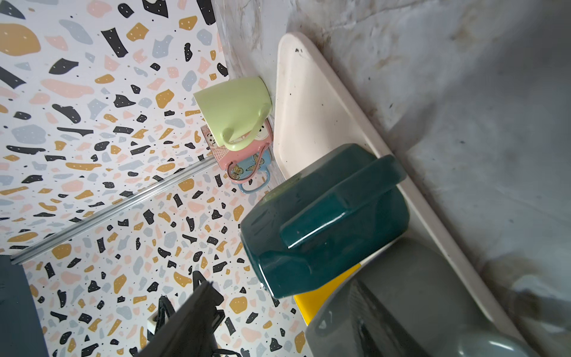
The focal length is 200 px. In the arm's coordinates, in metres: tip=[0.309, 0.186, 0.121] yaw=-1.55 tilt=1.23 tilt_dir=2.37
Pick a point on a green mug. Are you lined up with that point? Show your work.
Green mug: at (235, 104)
Going straight down, the gripper lands at: (444, 190)
Gap right in the image ≈ -0.217 m
Gap up in the image ≈ -0.130 m (measured in the arm's xy plane; from this camera angle, the point appears above the landing spot)
Image right, in the arm's axes = (cos(yaw), sin(yaw)) = (cos(-1.55), sin(-1.55)) = (0.021, -1.000)
Image up, in the arm's axes = (-sin(yaw), cos(yaw)) = (1.000, 0.021)
Move = gap right * image right + gap up * image up = -0.217 * (0.021, -1.000) + (-0.130) * (1.000, 0.021) = (-0.135, 0.214) m
New position = tip + move = (0.309, 0.186) + (-0.135, 0.214) = (0.174, 0.400) m
Length of the move = sqrt((-0.135)^2 + 0.214^2) = 0.253 m
Lined up (within 0.02 m)? 0.253 >= 0.02, so no
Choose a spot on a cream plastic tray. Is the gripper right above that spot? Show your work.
Cream plastic tray: at (322, 120)
Going straight down, the gripper lands at: (444, 190)
Gap right in the image ≈ -0.098 m
Gap up in the image ≈ -0.056 m (measured in the arm's xy plane; from this camera angle, the point appears above the landing spot)
Image right, in the arm's axes = (cos(yaw), sin(yaw)) = (cos(-1.55), sin(-1.55)) = (0.021, -1.000)
Image up, in the arm's axes = (-sin(yaw), cos(yaw)) = (1.000, 0.021)
Move = gap right * image right + gap up * image up = -0.098 * (0.021, -1.000) + (-0.056) * (1.000, 0.021) = (-0.058, 0.097) m
New position = tip + move = (0.309, 0.186) + (-0.058, 0.097) = (0.251, 0.283) m
Length of the move = sqrt((-0.058)^2 + 0.097^2) = 0.113 m
Lined up (within 0.02 m)? 0.113 >= 0.02, so no
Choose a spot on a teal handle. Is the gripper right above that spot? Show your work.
Teal handle: at (361, 189)
Going straight down, the gripper lands at: (444, 190)
Gap right in the image ≈ -0.021 m
Gap up in the image ≈ 0.010 m
Image right, in the arm's axes = (cos(yaw), sin(yaw)) = (cos(-1.55), sin(-1.55)) = (0.021, -1.000)
Image up, in the arm's axes = (-sin(yaw), cos(yaw)) = (1.000, 0.021)
Move = gap right * image right + gap up * image up = -0.021 * (0.021, -1.000) + 0.010 * (1.000, 0.021) = (0.010, 0.021) m
New position = tip + move = (0.309, 0.186) + (0.010, 0.021) = (0.319, 0.207) m
Length of the move = sqrt(0.010^2 + 0.021^2) = 0.023 m
Lined up (within 0.02 m)? 0.023 >= 0.02, so no
